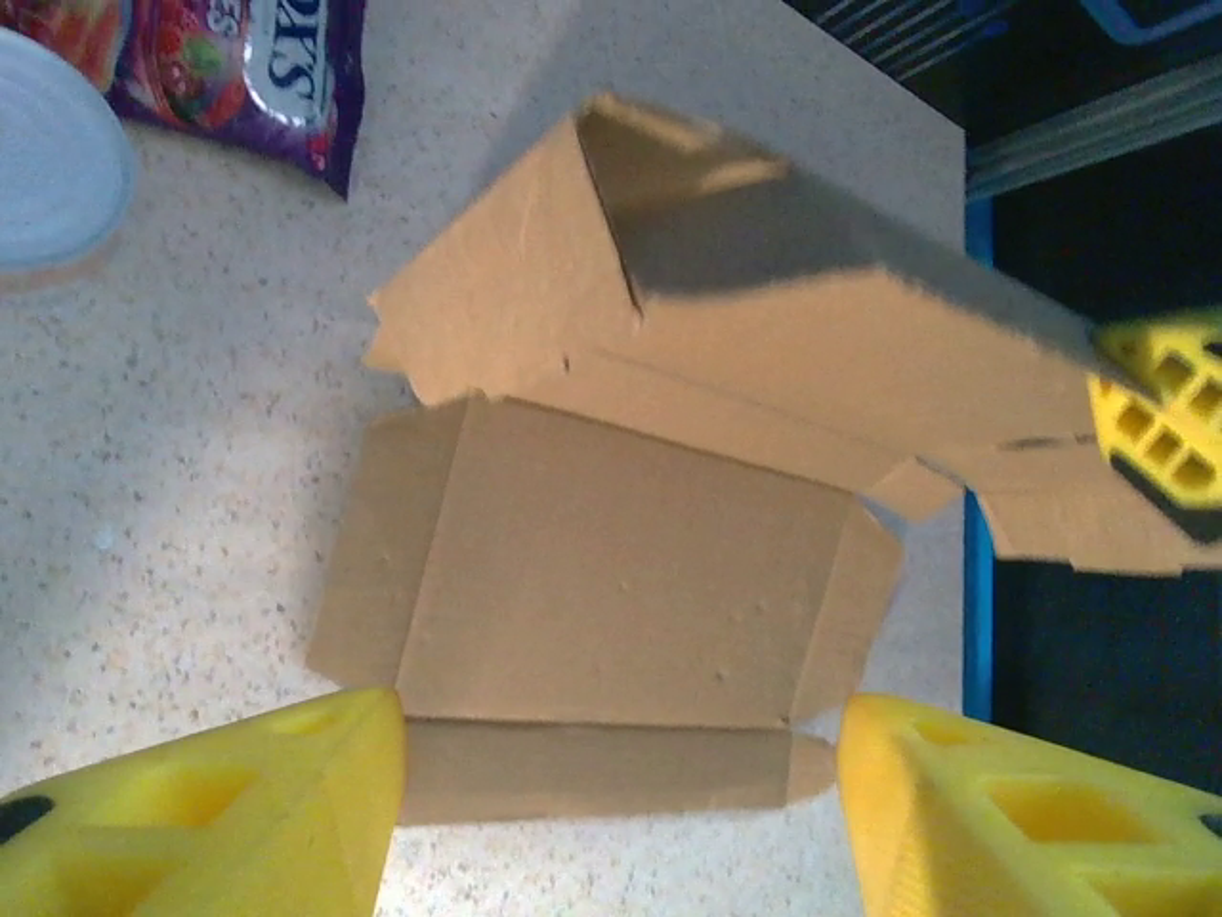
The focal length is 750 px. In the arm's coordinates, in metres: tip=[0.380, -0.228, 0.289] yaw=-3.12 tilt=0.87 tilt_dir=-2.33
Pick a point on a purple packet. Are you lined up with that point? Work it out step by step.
Purple packet: at (249, 77)
Going straight down, the gripper lands at: (206, 593)
Offset right in the image ≈ -0.002 m
Offset up in the image ≈ 0.208 m
Image right, in the arm's axes = (cos(yaw), sin(yaw)) = (cos(-3.12), sin(-3.12)) = (-1.000, -0.022)
Image up, in the arm's axes = (-sin(yaw), cos(yaw)) = (0.022, -1.000)
Move = offset right * image right + offset up * image up = -0.002 * (-1.000, -0.022) + 0.208 * (0.022, -1.000) = (0.007, -0.208) m
New position = tip + move = (0.380, -0.228) + (0.007, -0.208) = (0.387, -0.436) m
Length of the move = sqrt(0.007^2 + (-0.208)^2) = 0.208 m
Lined up (within 0.02 m)? 0.208 >= 0.02, so no
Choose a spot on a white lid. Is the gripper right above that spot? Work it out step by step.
White lid: at (48, 163)
Going straight down, the gripper lands at: (206, 593)
Offset right in the image ≈ -0.062 m
Offset up in the image ≈ 0.141 m
Image right, in the arm's axes = (cos(yaw), sin(yaw)) = (cos(-3.12), sin(-3.12)) = (-1.000, -0.022)
Image up, in the arm's axes = (-sin(yaw), cos(yaw)) = (0.022, -1.000)
Move = offset right * image right + offset up * image up = -0.062 * (-1.000, -0.022) + 0.141 * (0.022, -1.000) = (0.065, -0.140) m
New position = tip + move = (0.380, -0.228) + (0.065, -0.140) = (0.445, -0.368) m
Length of the move = sqrt(0.065^2 + (-0.140)^2) = 0.154 m
Lined up (within 0.02 m)? 0.154 >= 0.02, so no
